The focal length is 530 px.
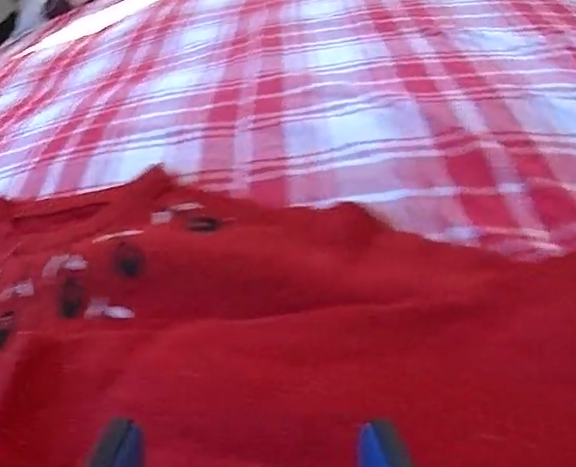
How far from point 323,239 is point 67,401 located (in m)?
0.15

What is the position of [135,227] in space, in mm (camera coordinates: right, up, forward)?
(-94, 5, 320)

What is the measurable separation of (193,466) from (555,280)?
16.9cm

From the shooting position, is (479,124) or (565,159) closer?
(565,159)

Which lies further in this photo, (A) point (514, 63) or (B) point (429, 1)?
(B) point (429, 1)

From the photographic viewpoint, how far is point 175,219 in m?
0.32

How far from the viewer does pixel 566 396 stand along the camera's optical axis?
0.17 m

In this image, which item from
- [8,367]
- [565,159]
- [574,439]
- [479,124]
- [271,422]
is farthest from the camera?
[479,124]

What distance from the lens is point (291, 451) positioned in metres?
0.17

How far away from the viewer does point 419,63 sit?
44.3 cm

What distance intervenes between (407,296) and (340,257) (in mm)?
41

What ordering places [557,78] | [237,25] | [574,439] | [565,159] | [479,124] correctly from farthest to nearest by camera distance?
1. [237,25]
2. [557,78]
3. [479,124]
4. [565,159]
5. [574,439]

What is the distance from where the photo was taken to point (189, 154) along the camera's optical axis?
393mm

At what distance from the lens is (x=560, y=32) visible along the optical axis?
1.499 ft

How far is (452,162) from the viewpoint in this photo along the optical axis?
0.31 metres

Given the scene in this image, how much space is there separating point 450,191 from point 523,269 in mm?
82

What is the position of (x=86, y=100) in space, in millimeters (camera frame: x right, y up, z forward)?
(-222, 154, 553)

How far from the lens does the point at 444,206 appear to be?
286 millimetres

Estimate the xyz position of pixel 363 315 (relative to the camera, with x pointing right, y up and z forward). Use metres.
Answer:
(0.032, -0.034, 0.220)

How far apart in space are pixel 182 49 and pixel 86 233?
1.216ft

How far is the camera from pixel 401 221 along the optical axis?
11.14 inches

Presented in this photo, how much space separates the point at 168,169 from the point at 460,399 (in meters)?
0.28
